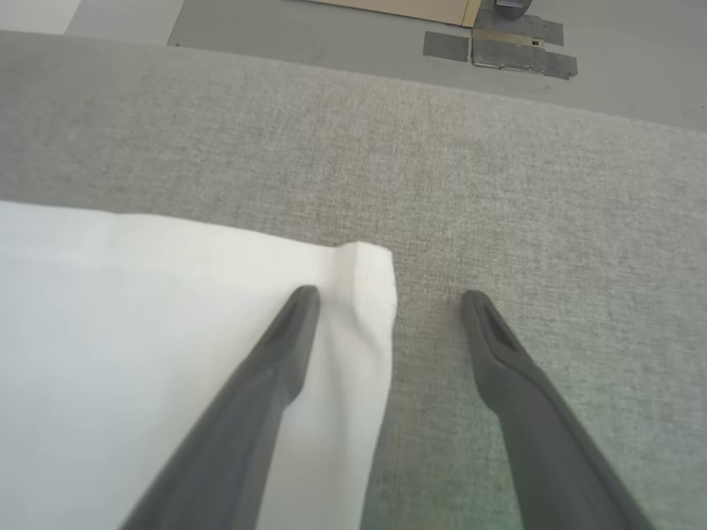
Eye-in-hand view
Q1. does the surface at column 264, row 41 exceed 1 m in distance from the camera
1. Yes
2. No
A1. 2.

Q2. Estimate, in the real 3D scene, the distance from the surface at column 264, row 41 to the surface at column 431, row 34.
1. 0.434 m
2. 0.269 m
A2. 2.

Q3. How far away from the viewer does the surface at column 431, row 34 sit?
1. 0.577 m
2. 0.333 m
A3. 1.

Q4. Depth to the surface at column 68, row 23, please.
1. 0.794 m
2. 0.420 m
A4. 2.

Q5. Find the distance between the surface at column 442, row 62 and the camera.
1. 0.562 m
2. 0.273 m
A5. 1.

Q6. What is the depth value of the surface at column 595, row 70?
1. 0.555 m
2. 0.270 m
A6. 1.

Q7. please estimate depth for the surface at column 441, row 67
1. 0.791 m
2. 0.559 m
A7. 2.

